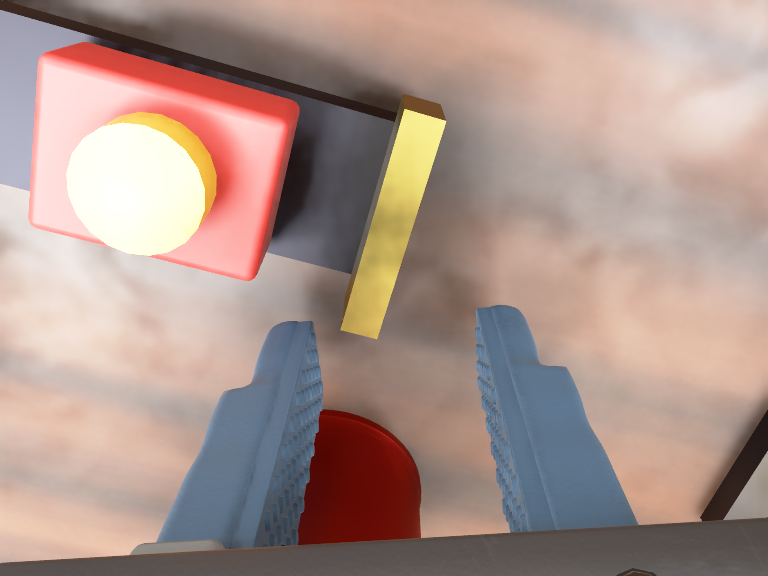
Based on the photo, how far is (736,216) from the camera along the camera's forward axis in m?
0.16

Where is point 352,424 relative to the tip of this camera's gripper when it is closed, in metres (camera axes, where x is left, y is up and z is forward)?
(0.012, -0.021, 0.022)

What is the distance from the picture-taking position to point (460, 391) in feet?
0.61

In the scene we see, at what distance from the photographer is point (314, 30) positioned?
147 mm

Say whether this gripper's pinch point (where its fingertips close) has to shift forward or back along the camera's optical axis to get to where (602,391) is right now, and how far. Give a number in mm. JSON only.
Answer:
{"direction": "forward", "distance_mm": 22}

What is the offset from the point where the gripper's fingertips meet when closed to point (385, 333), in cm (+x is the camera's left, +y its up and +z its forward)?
(0.3, 0.3, 1.5)

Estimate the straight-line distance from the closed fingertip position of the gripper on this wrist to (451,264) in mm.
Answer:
25

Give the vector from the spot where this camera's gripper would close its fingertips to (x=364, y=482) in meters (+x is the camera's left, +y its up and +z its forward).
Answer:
(0.008, -0.032, 0.004)

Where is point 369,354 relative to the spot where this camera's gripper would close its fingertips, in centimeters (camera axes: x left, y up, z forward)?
(0.7, -0.2, 1.7)

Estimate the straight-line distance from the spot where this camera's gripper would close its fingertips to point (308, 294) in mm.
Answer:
27

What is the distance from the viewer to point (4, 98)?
0.14 meters

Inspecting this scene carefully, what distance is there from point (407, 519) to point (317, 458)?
0.03 m

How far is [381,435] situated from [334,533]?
4.1cm

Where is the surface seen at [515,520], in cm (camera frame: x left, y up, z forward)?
(-2.0, -3.6, 10.8)

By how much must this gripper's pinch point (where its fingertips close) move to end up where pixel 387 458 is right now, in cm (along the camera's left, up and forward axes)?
(0.2, -2.9, 1.8)

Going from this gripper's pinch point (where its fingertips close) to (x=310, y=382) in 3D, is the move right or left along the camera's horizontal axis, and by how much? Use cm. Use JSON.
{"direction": "left", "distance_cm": 1.9}

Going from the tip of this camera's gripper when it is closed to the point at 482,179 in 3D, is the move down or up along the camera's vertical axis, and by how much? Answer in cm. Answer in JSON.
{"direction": "up", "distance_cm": 4.0}

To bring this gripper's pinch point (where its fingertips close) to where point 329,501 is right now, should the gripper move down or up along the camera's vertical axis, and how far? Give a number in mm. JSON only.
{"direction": "down", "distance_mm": 33}

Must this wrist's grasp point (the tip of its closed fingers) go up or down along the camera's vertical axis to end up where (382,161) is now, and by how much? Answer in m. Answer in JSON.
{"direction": "up", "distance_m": 0.042}

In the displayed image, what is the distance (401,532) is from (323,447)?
0.03 meters
